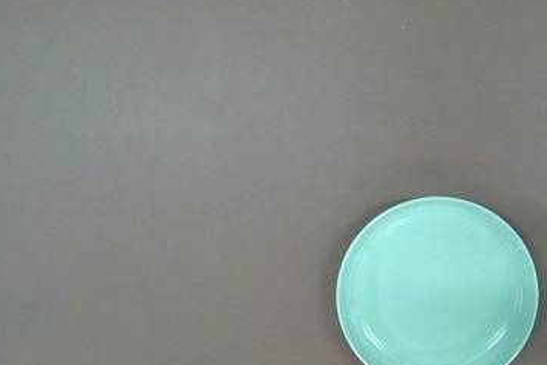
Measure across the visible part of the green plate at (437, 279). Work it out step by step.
Physical size ≈ 19.9 cm
Edge pixels: (348, 251), (526, 340)
Size in the image = √((526 - 348)² + (340 - 251)²) = 199 px
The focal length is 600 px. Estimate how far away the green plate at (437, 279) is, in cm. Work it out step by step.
Distance from the camera = focal length · physical size / size in the image = 600 · 19.9 / 199 = 60.0 cm
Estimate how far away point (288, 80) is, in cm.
59.8
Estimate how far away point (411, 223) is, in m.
0.604
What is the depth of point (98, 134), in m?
0.608
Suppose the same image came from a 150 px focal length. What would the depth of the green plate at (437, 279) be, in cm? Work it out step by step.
Distance from the camera = focal length · physical size / size in the image = 150 · 19.9 / 199 = 15.0 cm
